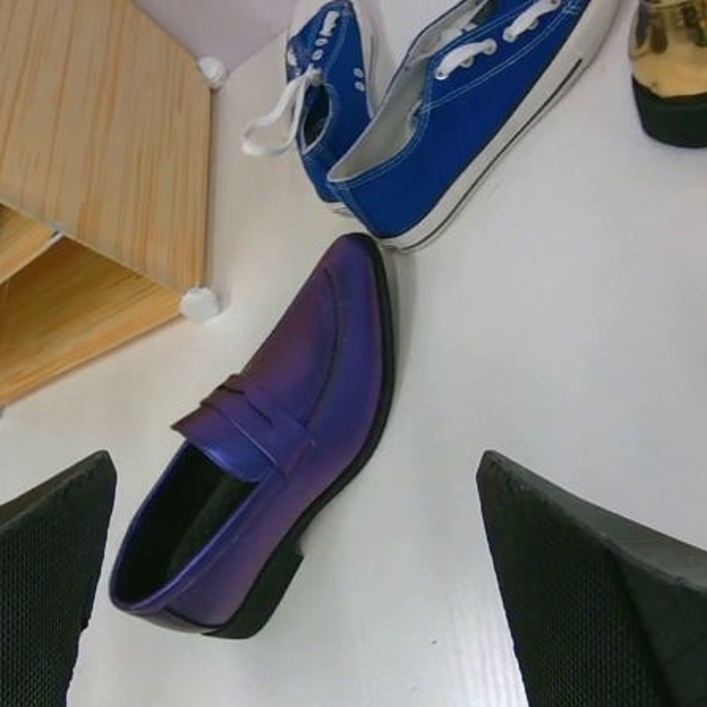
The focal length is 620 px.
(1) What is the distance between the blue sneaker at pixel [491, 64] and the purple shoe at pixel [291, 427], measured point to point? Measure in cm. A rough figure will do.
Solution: 27
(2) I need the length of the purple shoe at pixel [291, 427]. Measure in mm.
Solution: 278
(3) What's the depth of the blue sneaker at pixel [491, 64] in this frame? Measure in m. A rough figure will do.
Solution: 0.40
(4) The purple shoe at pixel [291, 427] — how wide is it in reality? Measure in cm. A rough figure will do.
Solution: 11
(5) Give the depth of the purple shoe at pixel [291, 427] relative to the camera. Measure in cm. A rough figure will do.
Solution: 39
